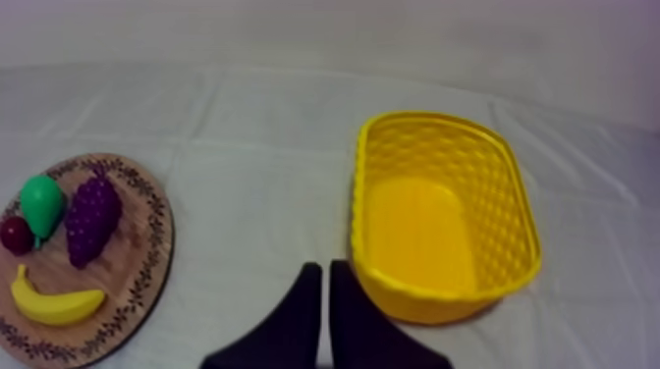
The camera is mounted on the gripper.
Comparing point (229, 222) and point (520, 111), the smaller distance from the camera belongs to point (229, 222).
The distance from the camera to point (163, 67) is 607 mm.
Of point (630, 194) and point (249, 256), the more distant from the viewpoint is point (630, 194).
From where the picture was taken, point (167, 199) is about 429 mm away.
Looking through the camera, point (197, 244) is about 412 mm away.
